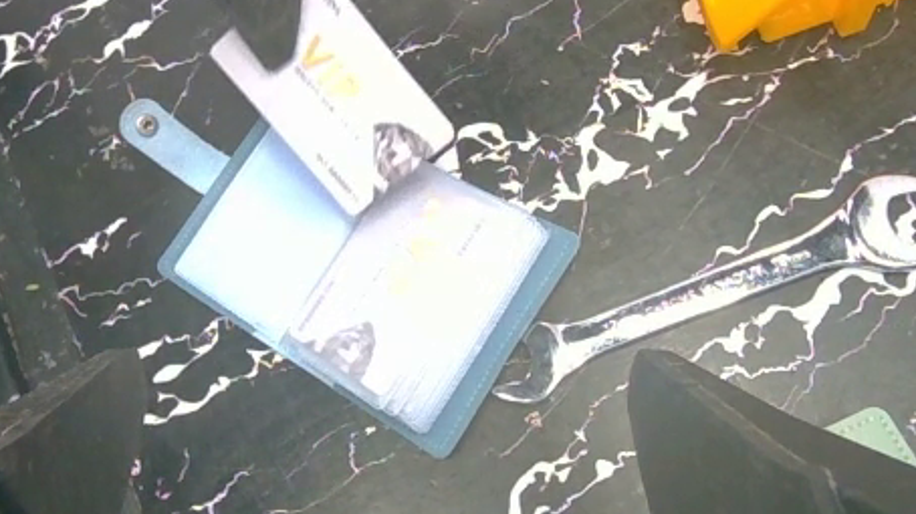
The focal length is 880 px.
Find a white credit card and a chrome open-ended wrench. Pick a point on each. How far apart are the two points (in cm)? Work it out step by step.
White credit card: pixel (350, 113), depth ≈ 33.9 cm
Chrome open-ended wrench: pixel (856, 236), depth ≈ 33.1 cm
Offset in the image plane ≈ 19.9 cm
Depth offset = 33.9 - 33.1 = 0.8 cm
Total distance = √(offset in the image plane² + depth offset²) = √(19.9² + 0.8²) = 19.9 cm
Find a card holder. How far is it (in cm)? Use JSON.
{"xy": [261, 236], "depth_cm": 38.2}
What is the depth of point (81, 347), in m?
0.401
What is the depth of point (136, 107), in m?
0.387
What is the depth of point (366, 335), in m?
0.347
